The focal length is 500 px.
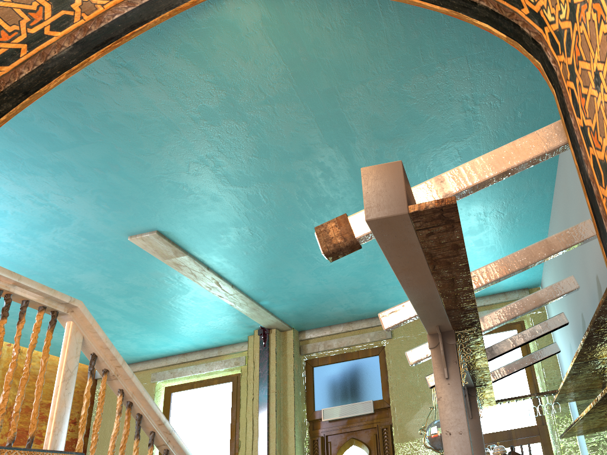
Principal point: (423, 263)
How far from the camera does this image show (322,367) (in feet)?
30.3

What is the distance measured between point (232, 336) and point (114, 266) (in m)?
3.13

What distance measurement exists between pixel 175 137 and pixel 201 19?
1.29 metres

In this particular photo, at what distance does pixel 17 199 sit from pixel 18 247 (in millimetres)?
1018

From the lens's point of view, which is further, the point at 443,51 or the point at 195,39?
the point at 443,51

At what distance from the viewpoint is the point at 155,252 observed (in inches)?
235

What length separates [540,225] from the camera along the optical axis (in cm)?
685

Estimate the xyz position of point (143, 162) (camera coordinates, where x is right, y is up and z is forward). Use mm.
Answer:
(-2585, 926, 4598)

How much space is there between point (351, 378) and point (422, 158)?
518 centimetres

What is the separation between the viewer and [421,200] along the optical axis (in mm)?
2442

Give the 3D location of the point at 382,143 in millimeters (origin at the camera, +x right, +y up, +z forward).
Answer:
(-428, 1155, 4834)

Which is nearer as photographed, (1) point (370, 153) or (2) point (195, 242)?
(1) point (370, 153)

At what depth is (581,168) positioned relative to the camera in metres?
2.17

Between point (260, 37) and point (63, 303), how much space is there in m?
2.47

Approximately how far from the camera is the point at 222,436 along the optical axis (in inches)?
353

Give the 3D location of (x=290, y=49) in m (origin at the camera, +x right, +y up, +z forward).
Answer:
(-1.02, 1.58, 3.73)

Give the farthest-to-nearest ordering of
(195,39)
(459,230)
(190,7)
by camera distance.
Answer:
(195,39), (190,7), (459,230)

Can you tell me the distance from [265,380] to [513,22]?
744 cm

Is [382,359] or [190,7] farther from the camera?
[382,359]

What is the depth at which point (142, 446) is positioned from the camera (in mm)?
9017

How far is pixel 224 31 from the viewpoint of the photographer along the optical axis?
3.51 m

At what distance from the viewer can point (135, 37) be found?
10.4ft

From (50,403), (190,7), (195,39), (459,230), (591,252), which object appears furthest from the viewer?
(50,403)
